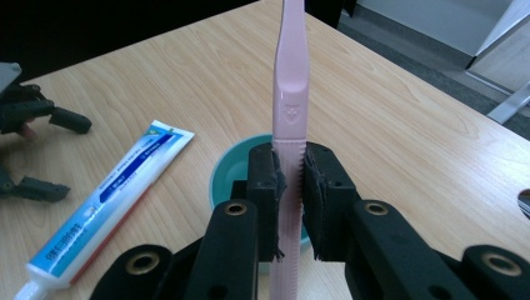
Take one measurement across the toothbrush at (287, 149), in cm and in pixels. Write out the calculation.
Actual size ≈ 1.0 cm
Edges: (275, 149), (304, 150)
Size in pixels = √((304 − 275)² + (150 − 149)²) = 29 px
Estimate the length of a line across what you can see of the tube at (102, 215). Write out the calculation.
Actual size ≈ 3.7 cm
Edges: (85, 200), (115, 226)
Size in pixels = √((115 − 85)² + (226 − 200)²) = 40 px
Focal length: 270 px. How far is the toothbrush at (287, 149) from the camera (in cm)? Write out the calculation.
Depth = focal length × actual size ÷ size in pixels = 270 × 1.0 ÷ 29 = 9.3 cm
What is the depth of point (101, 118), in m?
0.357
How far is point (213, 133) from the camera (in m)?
0.339
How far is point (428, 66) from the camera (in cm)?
143.7
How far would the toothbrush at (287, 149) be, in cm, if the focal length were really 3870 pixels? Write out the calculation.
Depth = focal length × actual size ÷ size in pixels = 3870 × 1.0 ÷ 29 = 133.4 cm
